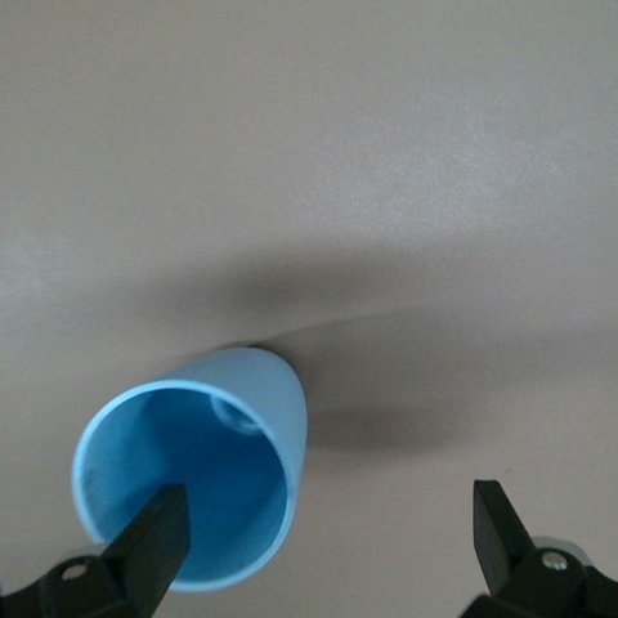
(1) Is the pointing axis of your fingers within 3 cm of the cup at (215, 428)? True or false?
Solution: false
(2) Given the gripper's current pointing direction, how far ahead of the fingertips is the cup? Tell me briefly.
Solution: The cup: 10.1 cm.
